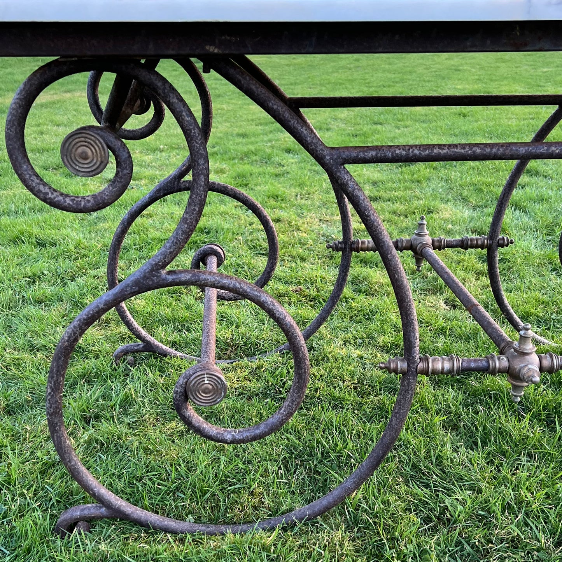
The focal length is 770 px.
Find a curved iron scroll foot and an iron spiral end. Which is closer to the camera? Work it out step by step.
Curved iron scroll foot: pixel (81, 518), depth ≈ 121.1 cm
Iron spiral end: pixel (84, 153), depth ≈ 105.1 cm
Compare the depths: 105.1 < 121.1
Answer: iron spiral end
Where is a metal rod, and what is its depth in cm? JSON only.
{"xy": [209, 317], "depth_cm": 136.8}
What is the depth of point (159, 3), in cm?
90.3
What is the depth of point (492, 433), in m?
1.379
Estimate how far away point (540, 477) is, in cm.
127.9
